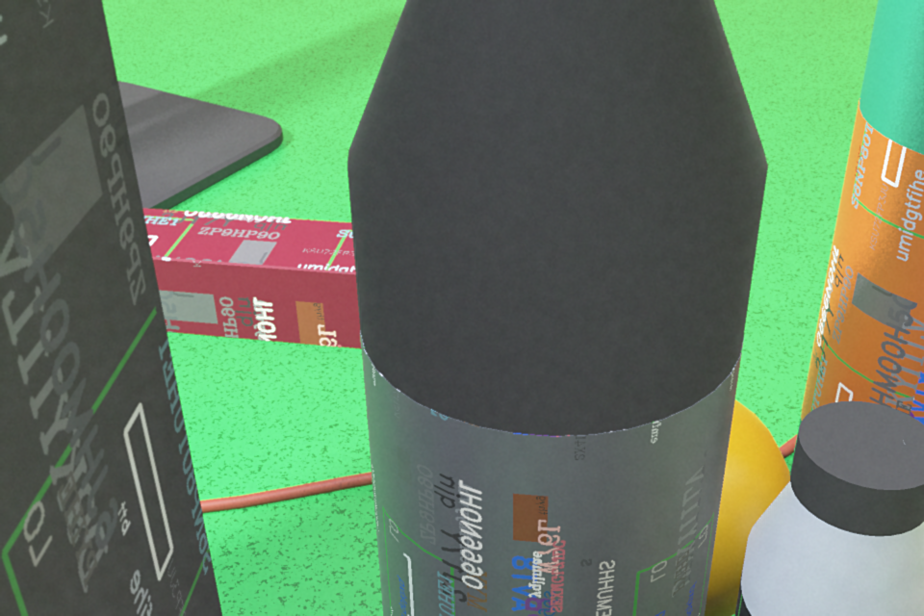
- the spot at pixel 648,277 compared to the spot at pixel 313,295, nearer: The spot at pixel 648,277.
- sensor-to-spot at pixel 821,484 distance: 23.2 cm.
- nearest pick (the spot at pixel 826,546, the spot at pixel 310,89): The spot at pixel 826,546.
